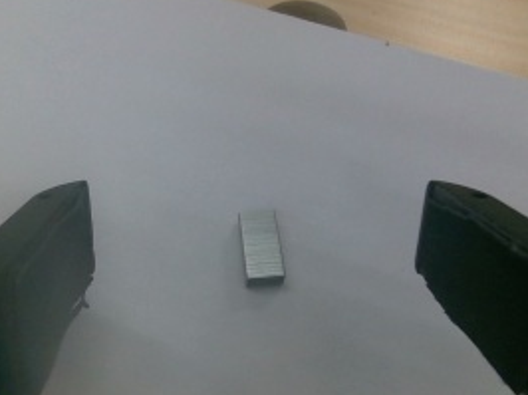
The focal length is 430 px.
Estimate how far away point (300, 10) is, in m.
0.25
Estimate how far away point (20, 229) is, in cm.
7.5
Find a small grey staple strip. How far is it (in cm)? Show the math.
Pixel: (257, 221)
Endpoints: (257, 210), (266, 283)
Apparent span = √((266 − 257)² + (283 − 210)²) = 74 px
Actual span ≈ 2.5 cm
Distance from the camera = focal length × actual span ÷ apparent span = 430 × 2.5 ÷ 74 = 14.5 cm
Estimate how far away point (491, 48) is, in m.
0.23
